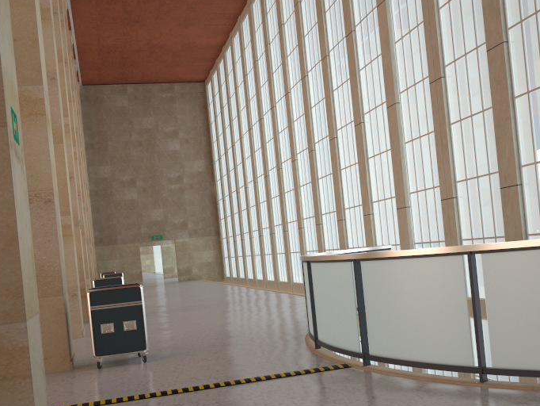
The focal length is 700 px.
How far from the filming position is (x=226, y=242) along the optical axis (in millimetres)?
60321

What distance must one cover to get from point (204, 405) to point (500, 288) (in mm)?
4100

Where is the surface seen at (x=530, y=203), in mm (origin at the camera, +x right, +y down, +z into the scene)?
(6271, 2, 16555)

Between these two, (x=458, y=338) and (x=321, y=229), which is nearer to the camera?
(x=458, y=338)

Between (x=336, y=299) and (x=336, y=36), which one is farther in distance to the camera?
(x=336, y=36)

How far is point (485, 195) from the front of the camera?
60.8 feet

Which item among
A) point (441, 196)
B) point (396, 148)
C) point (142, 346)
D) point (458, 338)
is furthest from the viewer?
point (396, 148)

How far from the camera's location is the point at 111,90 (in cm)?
6136

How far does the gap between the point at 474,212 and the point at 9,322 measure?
14.4 metres

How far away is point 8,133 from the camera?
768 centimetres

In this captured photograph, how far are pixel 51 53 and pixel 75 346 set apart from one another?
8.42 meters

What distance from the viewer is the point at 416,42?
864 inches

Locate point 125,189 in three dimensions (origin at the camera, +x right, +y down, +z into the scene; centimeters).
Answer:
(-1230, -107, 6108)

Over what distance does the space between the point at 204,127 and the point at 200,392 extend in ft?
177

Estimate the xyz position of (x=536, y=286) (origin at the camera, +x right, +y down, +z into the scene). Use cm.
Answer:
(316, 99, 808)

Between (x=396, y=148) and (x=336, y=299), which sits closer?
(x=336, y=299)

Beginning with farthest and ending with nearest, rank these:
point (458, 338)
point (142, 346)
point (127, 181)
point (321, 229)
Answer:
1. point (127, 181)
2. point (321, 229)
3. point (142, 346)
4. point (458, 338)

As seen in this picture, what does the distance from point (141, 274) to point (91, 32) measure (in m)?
21.6

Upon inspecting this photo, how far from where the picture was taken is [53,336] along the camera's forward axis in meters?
13.8

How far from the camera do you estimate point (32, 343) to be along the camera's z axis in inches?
310

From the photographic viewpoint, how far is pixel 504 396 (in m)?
7.80

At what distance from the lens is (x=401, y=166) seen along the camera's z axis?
23.4 m

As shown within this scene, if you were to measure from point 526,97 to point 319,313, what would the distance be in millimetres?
7910
